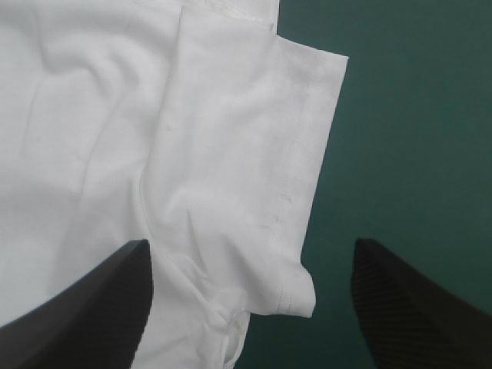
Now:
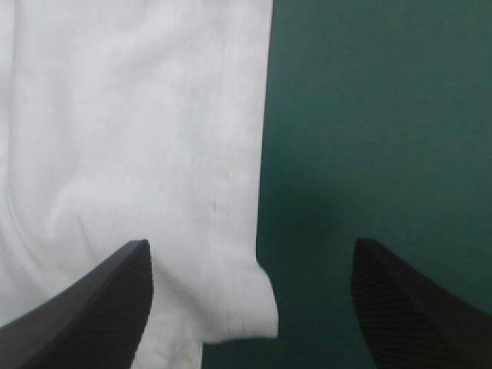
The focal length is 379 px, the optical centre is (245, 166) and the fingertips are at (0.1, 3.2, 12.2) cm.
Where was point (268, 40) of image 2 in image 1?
[333, 113]
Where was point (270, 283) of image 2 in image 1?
[311, 279]
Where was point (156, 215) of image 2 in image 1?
[236, 219]
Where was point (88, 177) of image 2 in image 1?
[195, 185]
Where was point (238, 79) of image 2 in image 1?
[307, 135]
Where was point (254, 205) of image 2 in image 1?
[305, 223]
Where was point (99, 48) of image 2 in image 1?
[218, 102]
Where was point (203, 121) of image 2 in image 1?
[278, 159]
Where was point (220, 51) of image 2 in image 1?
[298, 115]
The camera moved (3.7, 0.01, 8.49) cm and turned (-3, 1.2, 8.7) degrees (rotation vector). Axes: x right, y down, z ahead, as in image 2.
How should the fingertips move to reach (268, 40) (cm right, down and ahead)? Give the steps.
In image 1: (333, 113)
Lens distortion: small
Corrected for the turn = (333, 113) rotated by (3, -1.2, -8.7) degrees = (315, 81)
Parallax in x = 315 − 268 = 47 px
Pixels from centre = 315 − 245 = 70 px
Depth = (focal length × move right − pixels from centre × move ahead) / parallax = (379 × 3.7 − 70 × 8.49) / 47 = (1402.3 − 594.3) / 47 = 808 / 47 = 17.2 cm
Right of the camera = (x − centre x) × depth / focal length = (268 − 245) × 17.2 / 379 = 1.0 cm
Down from the camera = (y − centre y) × depth / focal length = (40 − 166) × 17.2 / 379 = -5.7 cm
From the fingertips = (right, down, depth) − fingertips = (1.0, -5.7, 17.2) − (0.1, 3.2, 12.2) = (0.9, -8.9, 5.0) cm
Between the fingers? no
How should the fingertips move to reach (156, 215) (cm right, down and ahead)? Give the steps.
In image 1: (236, 219)
Lens distortion: small
Corrected for the turn = (236, 219) rotated by (3, -1.2, -8.7) degrees = (235, 200)
Parallax in x = 235 − 156 = 79 px
Pixels from centre = 235 − 245 = -10 px
Depth = (focal length × move right − pixels from centre × move ahead) / parallax = (379 × 3.7 − (-10) × 8.49) / 79 = (1402.3 − (-84.9)) / 79 = 1487.2 / 79 = 18.8 cm
Right of the camera = (x − centre x) × depth / focal length = (156 − 245) × 18.8 / 379 = -4.4 cm
Down from the camera = (y − centre y) × depth / focal length = (215 − 166) × 18.8 / 379 = 2.4 cm
From the fingertips = (right, down, depth) − fingertips = (-4.4, 2.4, 18.8) − (0.1, 3.2, 12.2) = (-4.5, -0.8, 6.6) cm
Between the fingers? no
